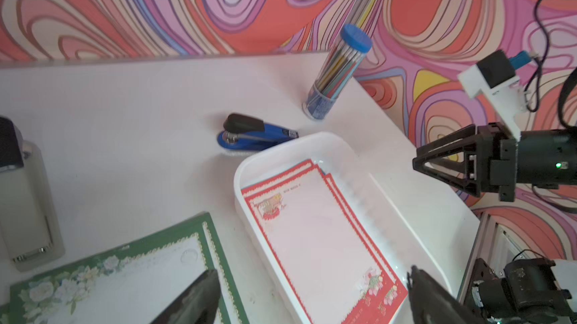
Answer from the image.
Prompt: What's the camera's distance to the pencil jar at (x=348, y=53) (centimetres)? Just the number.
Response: 44.4

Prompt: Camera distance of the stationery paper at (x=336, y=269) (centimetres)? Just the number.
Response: 37.0

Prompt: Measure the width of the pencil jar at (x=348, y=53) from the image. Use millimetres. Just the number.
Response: 63

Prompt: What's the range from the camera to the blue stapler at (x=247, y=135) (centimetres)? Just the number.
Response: 40.2

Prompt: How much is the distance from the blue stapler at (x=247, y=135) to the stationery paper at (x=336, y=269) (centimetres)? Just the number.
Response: 26.3

